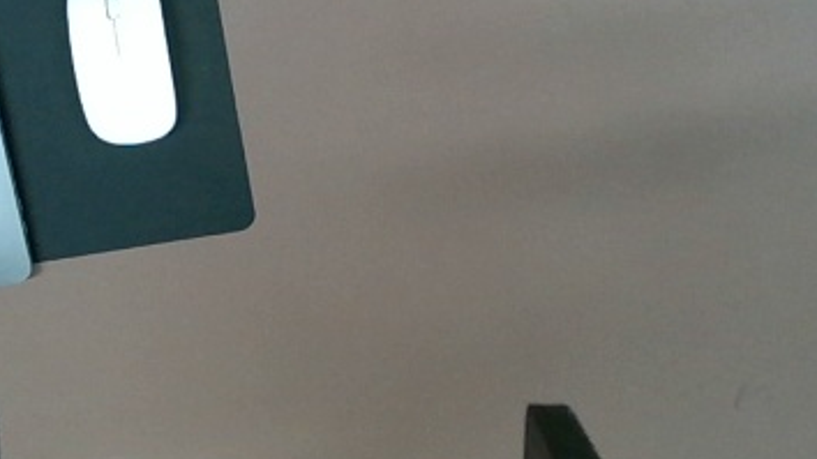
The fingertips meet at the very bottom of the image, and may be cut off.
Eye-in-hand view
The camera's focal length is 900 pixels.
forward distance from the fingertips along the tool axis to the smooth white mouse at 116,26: 15.6 inches
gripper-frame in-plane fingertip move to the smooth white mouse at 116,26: left by 4.5 inches, up by 3.2 inches
